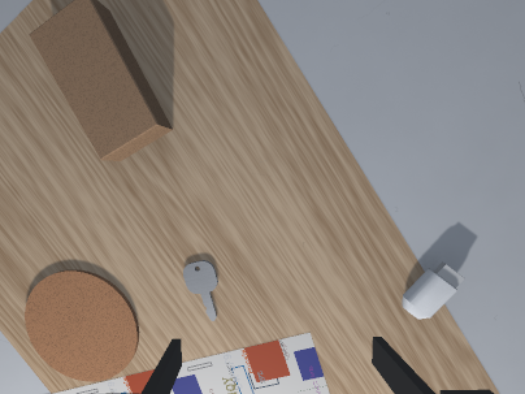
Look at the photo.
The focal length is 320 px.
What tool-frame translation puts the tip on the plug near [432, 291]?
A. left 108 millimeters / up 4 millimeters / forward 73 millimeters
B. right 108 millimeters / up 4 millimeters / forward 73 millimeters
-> B.
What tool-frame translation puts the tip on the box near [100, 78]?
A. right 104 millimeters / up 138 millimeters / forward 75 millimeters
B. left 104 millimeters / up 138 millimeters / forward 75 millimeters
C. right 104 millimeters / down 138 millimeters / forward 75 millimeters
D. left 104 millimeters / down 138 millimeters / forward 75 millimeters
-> B.
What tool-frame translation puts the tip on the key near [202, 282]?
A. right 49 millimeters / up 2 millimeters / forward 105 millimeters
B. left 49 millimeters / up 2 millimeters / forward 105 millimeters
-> B.
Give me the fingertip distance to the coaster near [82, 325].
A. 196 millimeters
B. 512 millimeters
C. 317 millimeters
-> A.
